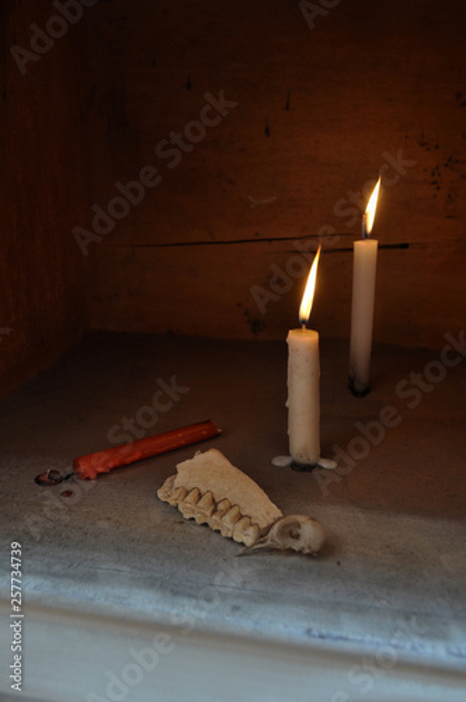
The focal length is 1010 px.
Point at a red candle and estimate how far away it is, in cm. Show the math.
Pixel: (142, 449)
Edge pixels: (75, 469), (215, 427)
Span in pixels = sqrt((215 - 75)^2 + (469 - 427)^2) = 146 px
Physical span ≈ 8.4 cm
Depth = focal length * physical span / span in pixels = 1010 * 8.4 / 146 = 58.1 cm
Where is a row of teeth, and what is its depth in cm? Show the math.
Pixel: (215, 514)
Edge pixels: (171, 493), (258, 537)
Span in pixels = sqrt((258 - 171)^2 + (537 - 493)^2) = 97 px
Physical span ≈ 4.9 cm
Depth = focal length * physical span / span in pixels = 1010 * 4.9 / 97 = 51.0 cm
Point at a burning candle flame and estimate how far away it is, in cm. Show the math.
Pixel: (309, 291)
Edge pixels: (302, 325), (319, 244)
Span in pixels = sqrt((319 - 302)^2 + (325 - 244)^2) = 83 px
Physical span ≈ 4.4 cm
Depth = focal length * physical span / span in pixels = 1010 * 4.4 / 83 = 53.5 cm
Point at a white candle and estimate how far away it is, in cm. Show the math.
Pixel: (303, 383)
Edge pixels: (303, 465), (317, 252)
Span in pixels = sqrt((317 - 303)^2 + (465 - 252)^2) = 213 px
Physical span ≈ 11.6 cm
Depth = focal length * physical span / span in pixels = 1010 * 11.6 / 213 = 55.0 cm
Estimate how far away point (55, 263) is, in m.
0.738
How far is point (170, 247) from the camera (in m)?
0.788
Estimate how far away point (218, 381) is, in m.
0.704
